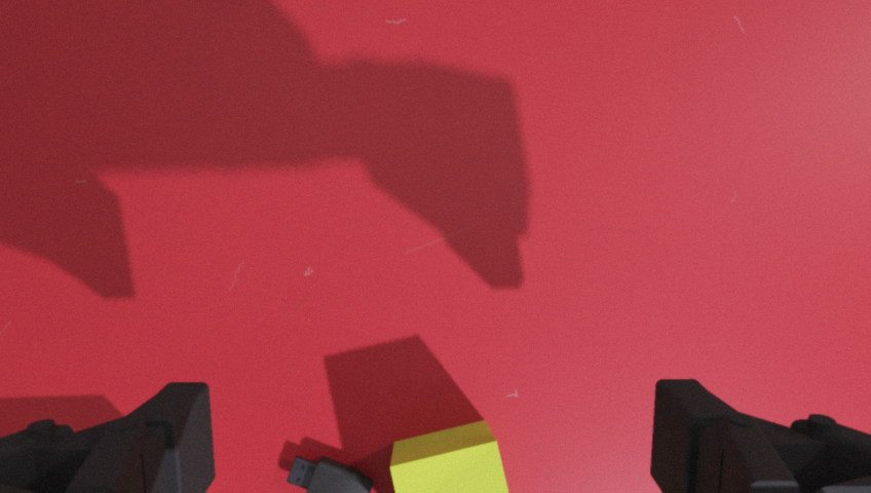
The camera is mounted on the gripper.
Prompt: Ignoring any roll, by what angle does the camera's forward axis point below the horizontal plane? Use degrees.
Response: 84

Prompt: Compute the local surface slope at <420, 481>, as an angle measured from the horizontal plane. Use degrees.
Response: 0

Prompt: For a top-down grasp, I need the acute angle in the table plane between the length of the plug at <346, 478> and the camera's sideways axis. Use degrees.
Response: 20

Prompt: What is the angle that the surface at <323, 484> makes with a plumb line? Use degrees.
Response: 90

